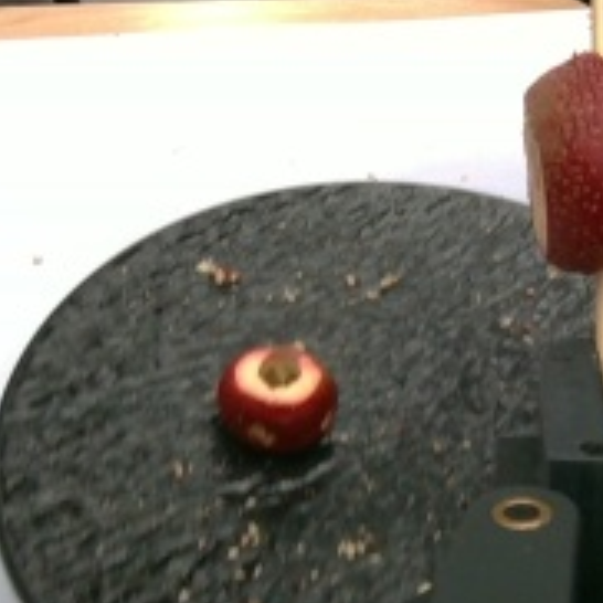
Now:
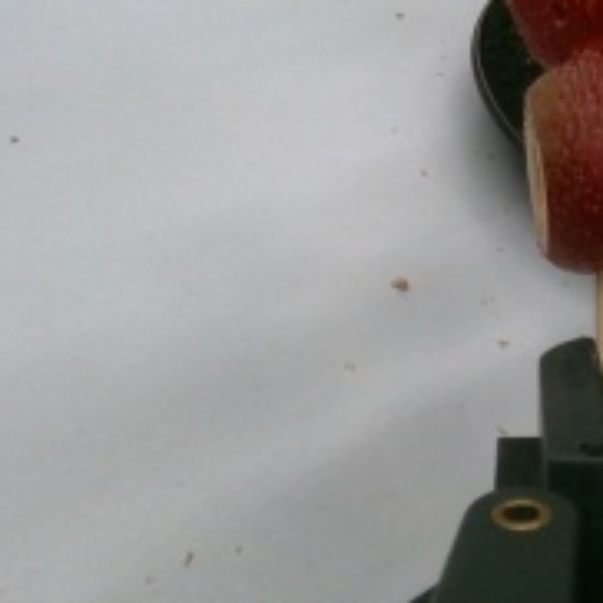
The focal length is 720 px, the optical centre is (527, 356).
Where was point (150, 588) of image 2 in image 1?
out of view
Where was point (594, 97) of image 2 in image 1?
moved
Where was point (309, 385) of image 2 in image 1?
out of view
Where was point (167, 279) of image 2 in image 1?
out of view
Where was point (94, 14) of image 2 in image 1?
out of view
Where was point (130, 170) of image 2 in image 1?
out of view
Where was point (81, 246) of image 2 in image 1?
out of view
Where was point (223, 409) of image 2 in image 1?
out of view
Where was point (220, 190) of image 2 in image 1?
out of view
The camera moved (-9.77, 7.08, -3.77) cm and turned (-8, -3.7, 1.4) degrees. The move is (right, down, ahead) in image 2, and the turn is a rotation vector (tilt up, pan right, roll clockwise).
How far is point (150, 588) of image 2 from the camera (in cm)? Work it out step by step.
Match in image 1: out of view, so can't triangulate
Depth: about 13.1 cm
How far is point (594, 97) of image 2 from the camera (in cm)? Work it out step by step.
Match in image 1: it moved, so can't triangulate
Depth: about 8.3 cm
